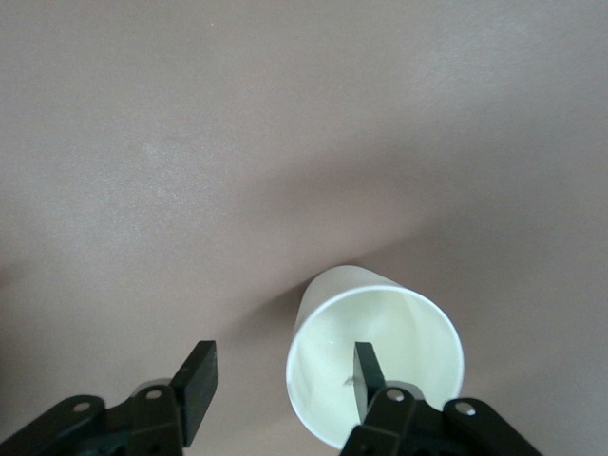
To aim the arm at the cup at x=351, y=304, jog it 4 cm to the right and 1 cm up.
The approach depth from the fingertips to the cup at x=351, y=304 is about 7 cm.
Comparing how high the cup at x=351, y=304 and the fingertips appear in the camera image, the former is higher.
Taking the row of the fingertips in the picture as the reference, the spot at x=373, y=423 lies below it.
